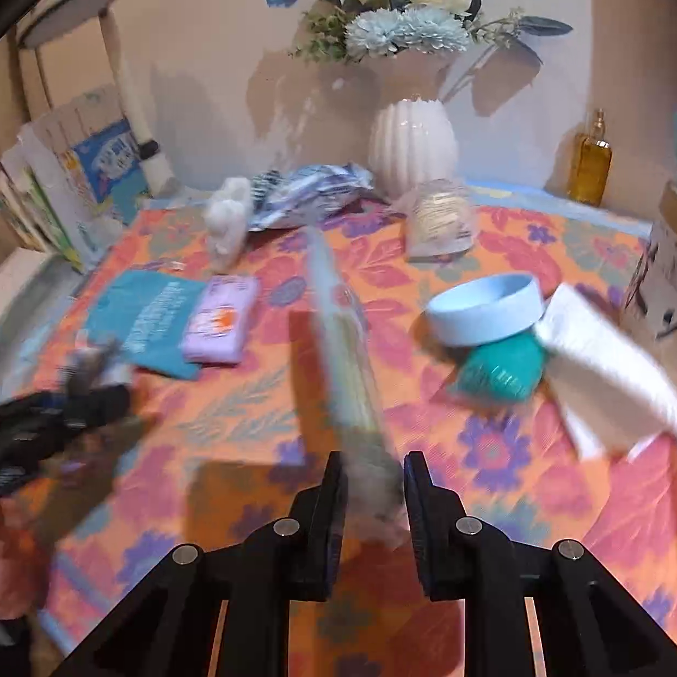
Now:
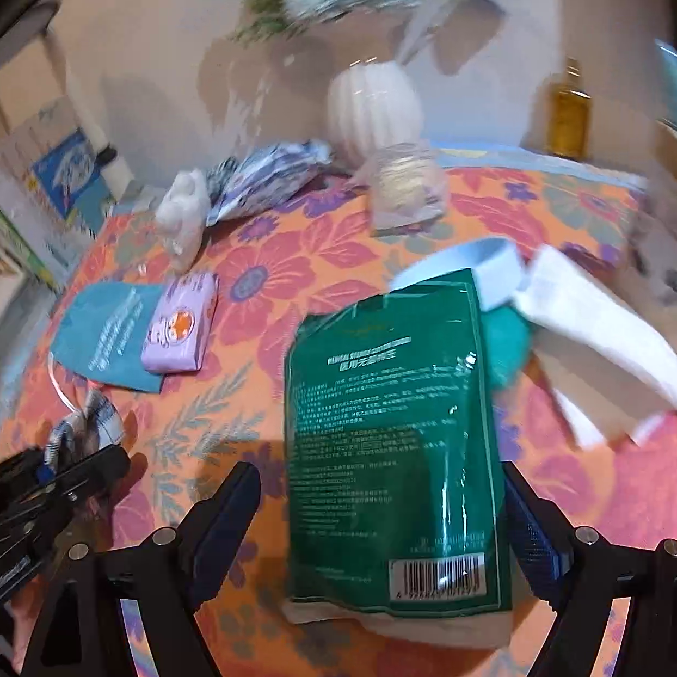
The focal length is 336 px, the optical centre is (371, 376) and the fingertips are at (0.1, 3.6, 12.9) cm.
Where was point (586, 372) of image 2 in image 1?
[590, 394]
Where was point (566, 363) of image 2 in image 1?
[573, 385]
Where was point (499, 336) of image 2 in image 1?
[517, 359]
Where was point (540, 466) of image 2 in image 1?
[546, 473]
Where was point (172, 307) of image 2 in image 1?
[215, 302]
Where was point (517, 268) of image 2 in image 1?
[538, 302]
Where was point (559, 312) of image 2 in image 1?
[569, 340]
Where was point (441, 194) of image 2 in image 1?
[471, 230]
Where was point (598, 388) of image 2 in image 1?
[600, 408]
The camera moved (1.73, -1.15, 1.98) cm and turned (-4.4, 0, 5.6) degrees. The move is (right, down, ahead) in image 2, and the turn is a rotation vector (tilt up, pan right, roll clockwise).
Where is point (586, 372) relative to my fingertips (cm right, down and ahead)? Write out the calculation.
Match in image 1: (590, 394)
Lens distortion: large, but it mostly cancels out here
Corrected for the turn = (590, 394) rotated by (4.4, 0, -5.6) degrees = (590, 347)
Parallax in y = 347 − 372 = -25 px
Pixels from centre = 347 − 376 = -29 px
Depth = (focal length × move down − pixels from centre × move ahead) ÷ parallax = (336 × (-1.15) − (-29) × 1.98) ÷ (-25) = (-386.4 − (-57.42)) ÷ (-25) = -328.98 ÷ (-25) = 13.2 cm
Right of the camera ≈ 9.9 cm
Down from the camera ≈ -0.2 cm
Offset = (right, down, depth) − fingertips = (9.9, -0.2, 13.2) − (0.1, 3.6, 12.9) = (9.8, -3.8, 0.3) cm
Between the fingers? no
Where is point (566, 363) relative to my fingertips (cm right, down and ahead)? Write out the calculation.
Match in image 1: (573, 385)
Lens distortion: large, but it mostly cancels out here
Corrected for the turn = (573, 385) rotated by (4.4, 0, -5.6) degrees = (572, 339)
Parallax in y = 339 − 363 = -24 px
Pixels from centre = 339 − 376 = -37 px
Depth = (focal length × move down − pixels from centre × move ahead) ÷ parallax = (336 × (-1.15) − (-37) × 1.98) ÷ (-24) = (-386.4 − (-73.26)) ÷ (-24) = -313.14 ÷ (-24) = 13.0 cm
Right of the camera ≈ 8.5 cm
Down from the camera ≈ -0.6 cm
Offset = (right, down, depth) − fingertips = (8.5, -0.6, 13.0) − (0.1, 3.6, 12.9) = (8.4, -4.2, 0.1) cm
Between the fingers? no
